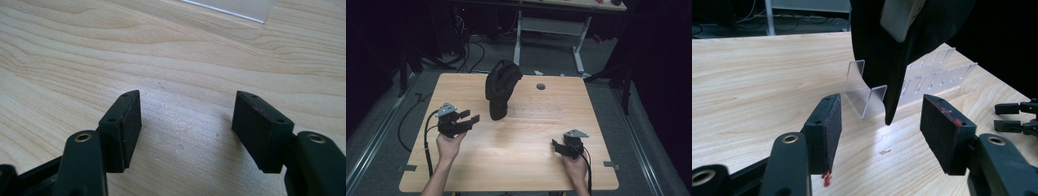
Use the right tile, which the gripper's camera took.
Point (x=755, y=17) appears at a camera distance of one hundred sixty-seven centimetres.
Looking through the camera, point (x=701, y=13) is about one hundred twenty-six centimetres away.
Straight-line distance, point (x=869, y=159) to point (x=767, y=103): seventeen centimetres.
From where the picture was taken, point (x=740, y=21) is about one hundred fifty-six centimetres away.
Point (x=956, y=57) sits fifty-five centimetres from the camera.
